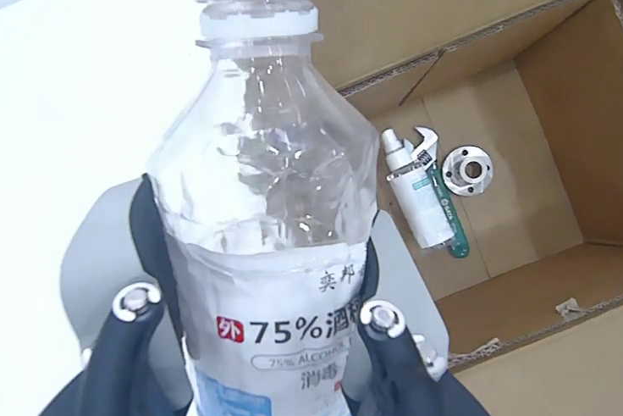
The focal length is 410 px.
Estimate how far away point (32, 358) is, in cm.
49.6
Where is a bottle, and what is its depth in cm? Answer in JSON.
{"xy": [264, 174], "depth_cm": 9.2}
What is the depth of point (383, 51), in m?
0.31
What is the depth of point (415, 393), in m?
0.08
